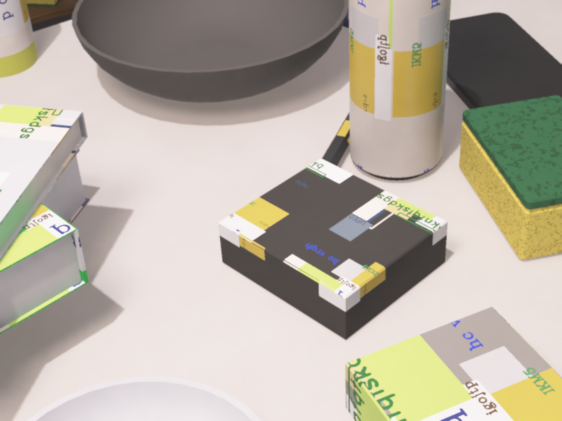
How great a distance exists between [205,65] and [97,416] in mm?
321

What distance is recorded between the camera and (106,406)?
421 mm

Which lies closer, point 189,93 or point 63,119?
point 63,119

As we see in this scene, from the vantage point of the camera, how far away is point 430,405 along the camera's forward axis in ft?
1.31

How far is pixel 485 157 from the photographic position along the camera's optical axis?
53.3 centimetres

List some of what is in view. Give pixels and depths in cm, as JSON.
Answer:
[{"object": "sponge", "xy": [518, 170], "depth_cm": 50.8}]

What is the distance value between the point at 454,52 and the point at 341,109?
9.4 cm

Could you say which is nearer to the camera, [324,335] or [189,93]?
[324,335]

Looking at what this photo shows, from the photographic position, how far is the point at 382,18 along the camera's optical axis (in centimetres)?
51.0

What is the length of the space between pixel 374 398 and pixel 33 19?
6.856 feet

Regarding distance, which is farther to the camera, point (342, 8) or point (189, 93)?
point (342, 8)

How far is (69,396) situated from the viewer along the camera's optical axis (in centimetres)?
41.6

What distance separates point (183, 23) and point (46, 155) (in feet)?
0.93

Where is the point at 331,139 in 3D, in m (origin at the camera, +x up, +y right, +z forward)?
(0.043, 0.030, 0.610)

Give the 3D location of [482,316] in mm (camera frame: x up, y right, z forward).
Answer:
(-46, 88, 440)

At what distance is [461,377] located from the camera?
0.41 m

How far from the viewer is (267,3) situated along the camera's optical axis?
72.2 centimetres

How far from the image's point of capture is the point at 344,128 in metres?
0.60
